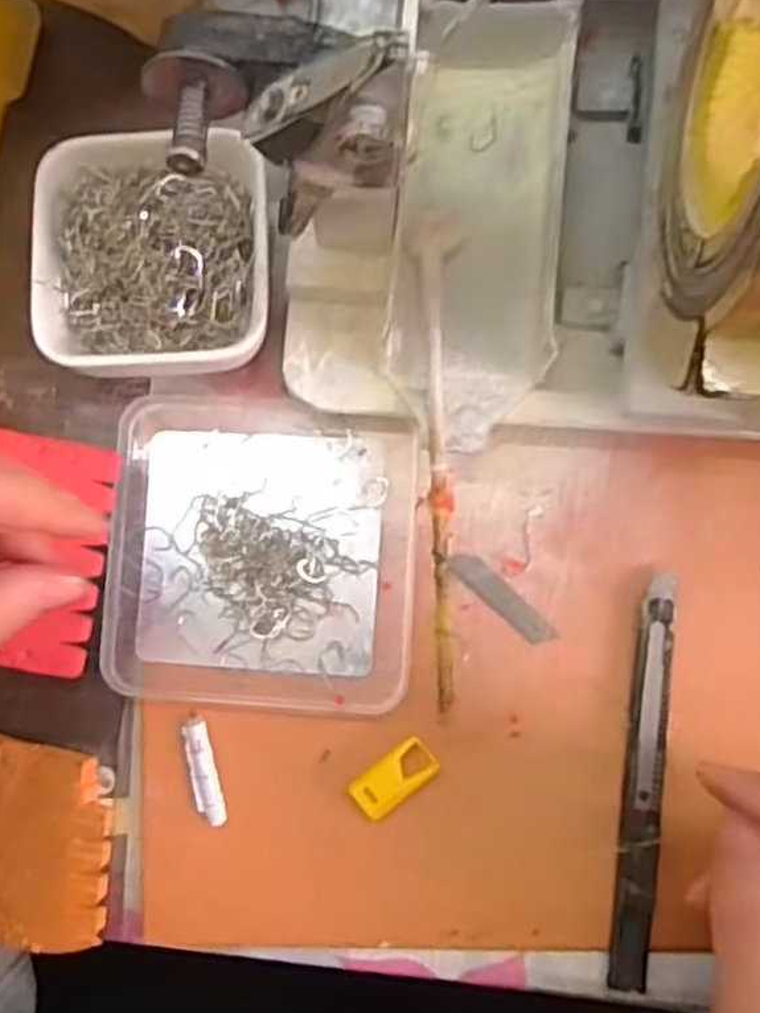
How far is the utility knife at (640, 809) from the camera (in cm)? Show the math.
Opposite edges: (659, 574), (627, 993)
Physical size parallel to the image plane ≈ 13.7 cm
Apparent size = √((659 - 627)² + (993 - 574)²) = 420 px
Focal length ≈ 900 px
Depth = focal length × physical size / apparent size = 900 × 13.7 / 420 = 29.4 cm
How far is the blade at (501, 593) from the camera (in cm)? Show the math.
Opposite edges: (450, 554), (551, 640)
Physical size parallel to the image plane ≈ 4.5 cm
Apparent size = √((551 - 450)² + (640 - 554)²) = 133 px
Depth = focal length × physical size / apparent size = 900 × 4.5 / 133 = 30.5 cm
